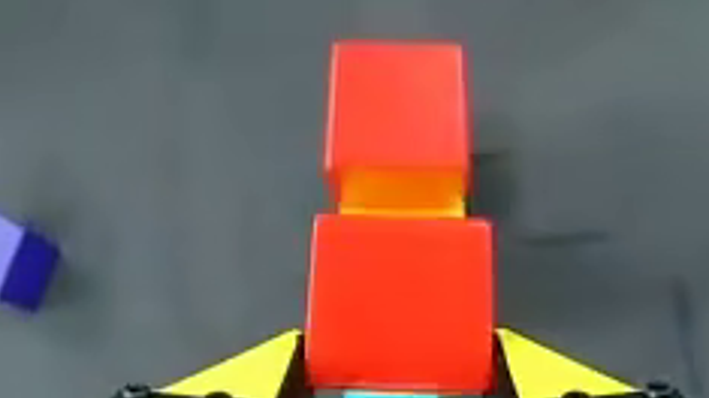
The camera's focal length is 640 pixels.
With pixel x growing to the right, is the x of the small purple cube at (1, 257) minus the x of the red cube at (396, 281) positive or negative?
negative
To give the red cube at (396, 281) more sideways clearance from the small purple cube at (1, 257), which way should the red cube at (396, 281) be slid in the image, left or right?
right
